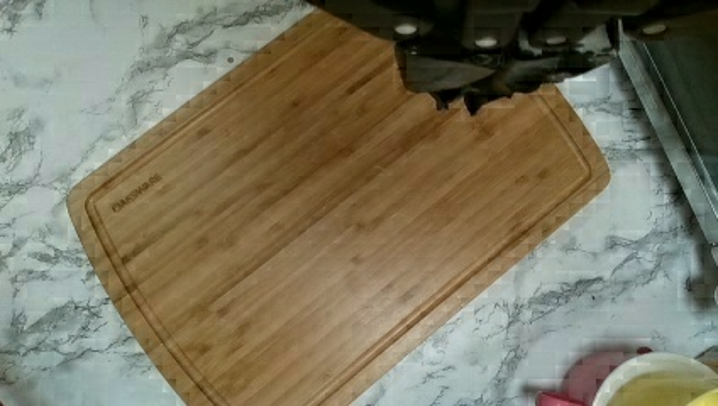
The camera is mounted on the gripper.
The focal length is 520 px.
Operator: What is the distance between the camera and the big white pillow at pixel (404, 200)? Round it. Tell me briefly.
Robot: I don't see a big white pillow.
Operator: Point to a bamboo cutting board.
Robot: (339, 220)
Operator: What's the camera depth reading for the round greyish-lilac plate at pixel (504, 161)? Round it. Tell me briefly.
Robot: I can't tell, because I don't see any round greyish-lilac plate.
